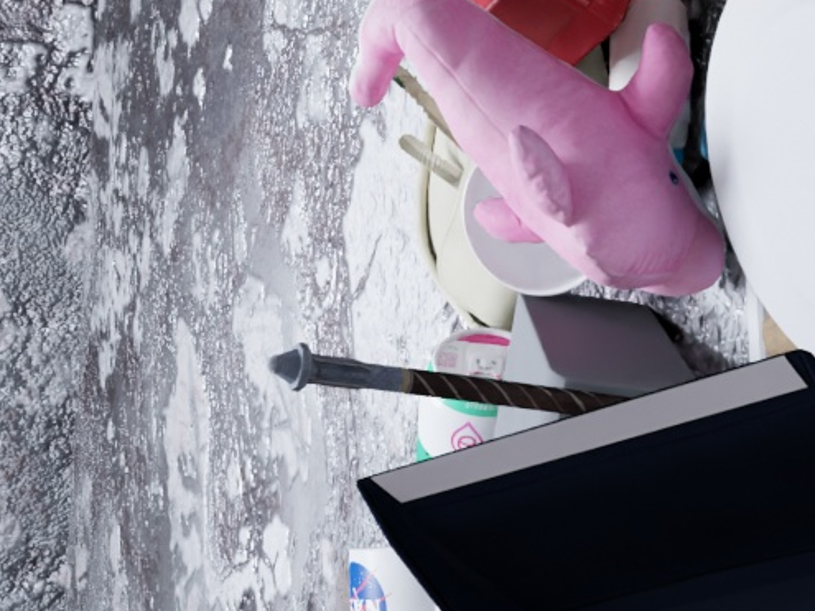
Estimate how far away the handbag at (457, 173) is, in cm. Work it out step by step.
Endpoints: (603, 46), (475, 324)
True size: about 21.9 cm
Size in pixels = sqrt((603 - 475)^2 + (324 - 46)^2) = 306 px
Focal length: about 1510 px
Distance from the camera = focal length * true size / size in pixels = 1510 * 21.9 / 306 = 108.1 cm
